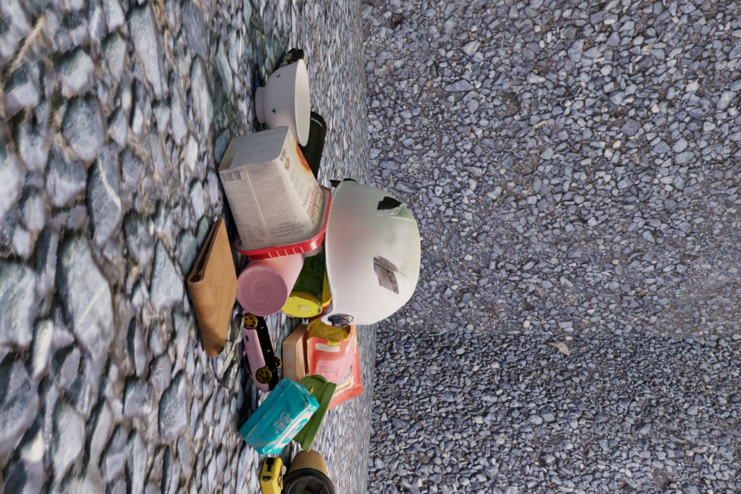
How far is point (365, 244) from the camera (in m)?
0.89
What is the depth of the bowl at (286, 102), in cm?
88.1
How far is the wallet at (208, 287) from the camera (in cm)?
66.8
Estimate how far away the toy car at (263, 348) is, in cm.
81.1
